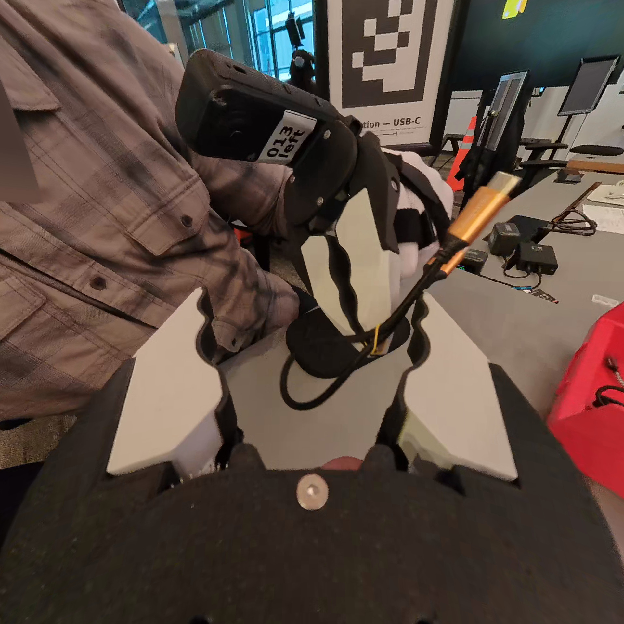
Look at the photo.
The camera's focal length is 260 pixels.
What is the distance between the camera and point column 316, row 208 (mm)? 175 millimeters
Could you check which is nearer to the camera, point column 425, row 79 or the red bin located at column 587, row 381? the red bin located at column 587, row 381
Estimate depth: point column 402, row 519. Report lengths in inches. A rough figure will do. 2 inches
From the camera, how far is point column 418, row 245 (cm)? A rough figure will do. 16 centimeters
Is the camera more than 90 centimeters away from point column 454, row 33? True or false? false
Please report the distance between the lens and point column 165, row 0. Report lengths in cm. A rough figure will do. 333 centimeters
